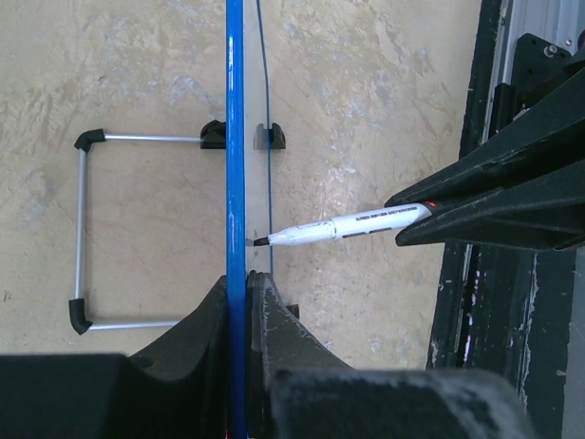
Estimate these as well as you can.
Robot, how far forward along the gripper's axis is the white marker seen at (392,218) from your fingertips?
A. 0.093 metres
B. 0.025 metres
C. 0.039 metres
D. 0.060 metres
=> C
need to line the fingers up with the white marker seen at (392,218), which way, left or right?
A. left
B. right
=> B
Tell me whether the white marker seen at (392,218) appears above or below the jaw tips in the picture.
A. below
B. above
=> B
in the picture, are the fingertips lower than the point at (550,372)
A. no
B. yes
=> A
